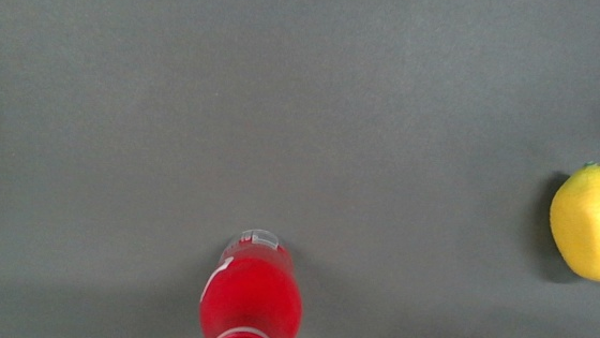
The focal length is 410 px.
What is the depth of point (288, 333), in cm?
19.2
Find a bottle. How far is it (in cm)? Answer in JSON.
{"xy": [251, 306], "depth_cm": 18.2}
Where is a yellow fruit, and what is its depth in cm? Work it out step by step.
Pixel: (574, 209)
Edge pixels: (574, 173), (574, 272)
Span in the image = 272 - 173 = 99 px
Physical span ≈ 7.2 cm
Distance = focal length × physical span / span in the image = 410 × 7.2 / 99 = 29.8 cm
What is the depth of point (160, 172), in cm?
30.7
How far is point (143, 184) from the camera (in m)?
0.31
